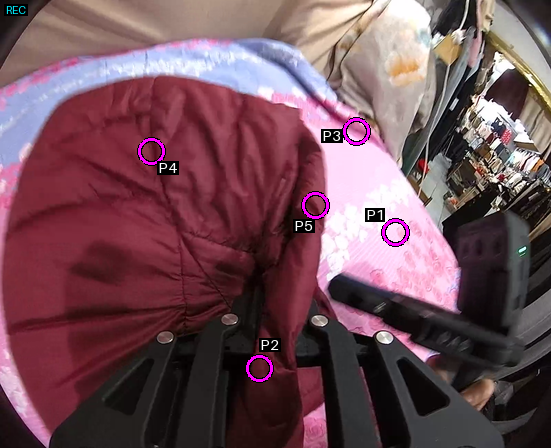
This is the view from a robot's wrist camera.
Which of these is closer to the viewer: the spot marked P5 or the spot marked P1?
The spot marked P5 is nearer the lens.

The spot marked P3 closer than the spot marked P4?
No.

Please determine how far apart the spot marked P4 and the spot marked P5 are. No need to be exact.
Close to 132 mm.

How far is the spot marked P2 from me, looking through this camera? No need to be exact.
It's about 67 mm away.

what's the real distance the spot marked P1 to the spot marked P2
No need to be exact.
Best guess: 358 mm.

